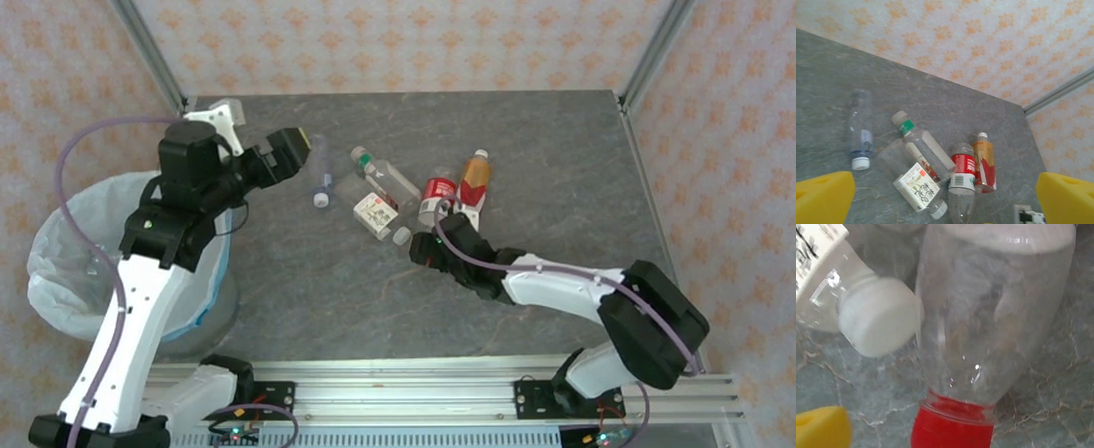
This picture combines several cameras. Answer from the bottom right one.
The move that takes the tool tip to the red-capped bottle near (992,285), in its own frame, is 4mm to the right, 30mm up and 37mm forward.
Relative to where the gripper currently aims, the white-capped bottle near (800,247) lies 94mm to the left and 31mm up.
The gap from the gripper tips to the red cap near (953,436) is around 22mm.
